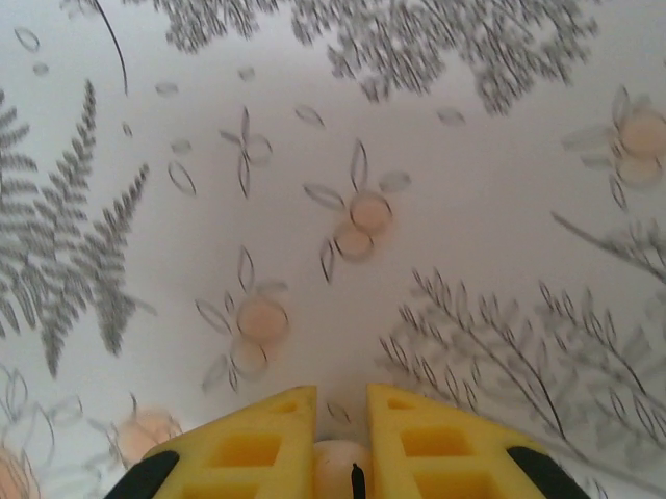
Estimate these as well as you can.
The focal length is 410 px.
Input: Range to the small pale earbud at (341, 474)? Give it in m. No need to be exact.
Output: about 0.10 m
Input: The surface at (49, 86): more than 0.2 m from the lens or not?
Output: no
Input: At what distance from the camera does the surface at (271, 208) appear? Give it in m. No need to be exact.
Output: about 0.10 m
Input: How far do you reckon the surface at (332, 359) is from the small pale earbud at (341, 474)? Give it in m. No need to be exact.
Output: about 0.03 m
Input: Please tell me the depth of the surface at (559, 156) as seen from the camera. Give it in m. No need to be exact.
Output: about 0.09 m
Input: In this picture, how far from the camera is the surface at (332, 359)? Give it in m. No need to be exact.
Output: about 0.10 m
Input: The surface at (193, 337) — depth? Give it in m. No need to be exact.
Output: about 0.10 m
